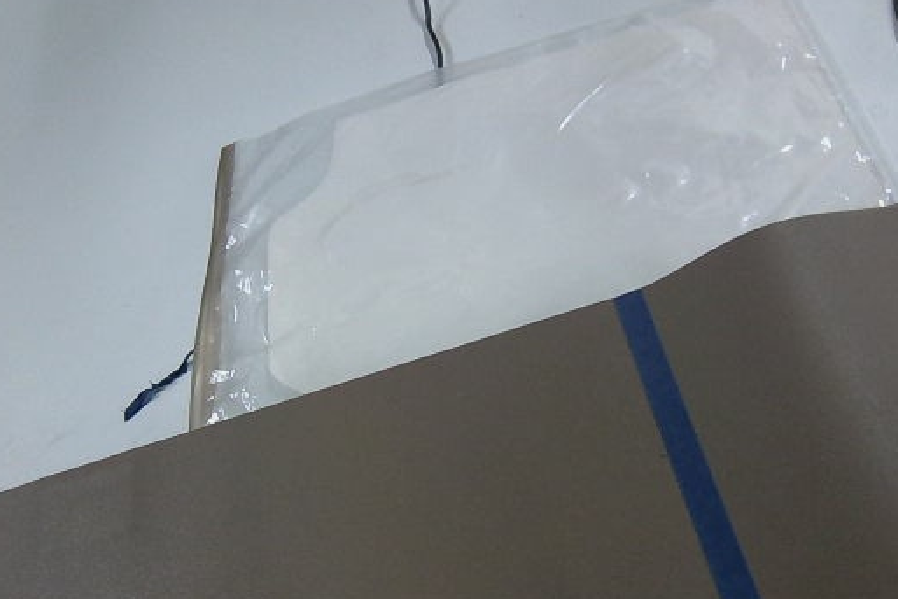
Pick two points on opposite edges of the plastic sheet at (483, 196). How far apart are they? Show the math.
Physical size ~ 37.5 cm
Edges: (206, 292), (830, 78)
Apparent size = sqrt((830 - 206)**2 + (292 - 78)**2) = 660 px
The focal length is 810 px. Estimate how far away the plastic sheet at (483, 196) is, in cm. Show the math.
Depth = focal length * physical size / apparent size = 810 * 37.5 / 660 = 46.0 cm
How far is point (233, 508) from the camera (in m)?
0.29
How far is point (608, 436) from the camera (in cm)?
26.0
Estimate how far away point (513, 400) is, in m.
0.28
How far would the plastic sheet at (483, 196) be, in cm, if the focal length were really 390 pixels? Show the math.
Depth = focal length * physical size / apparent size = 390 * 37.5 / 660 = 22.2 cm
